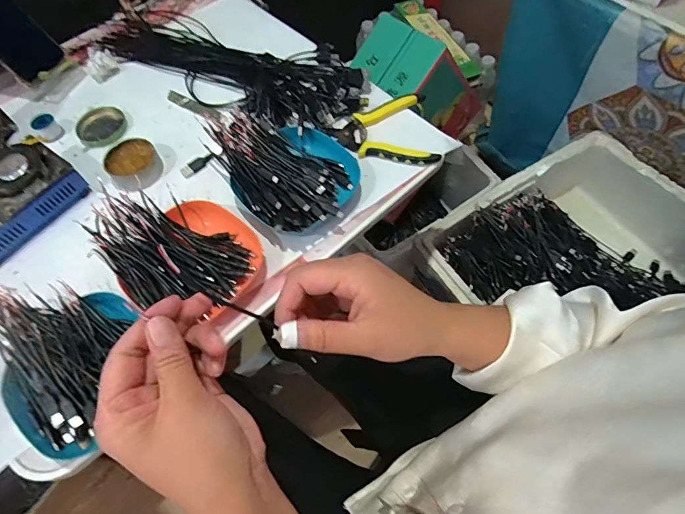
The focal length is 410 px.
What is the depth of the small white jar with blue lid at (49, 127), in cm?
55.7
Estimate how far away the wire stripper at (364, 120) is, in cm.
54.6
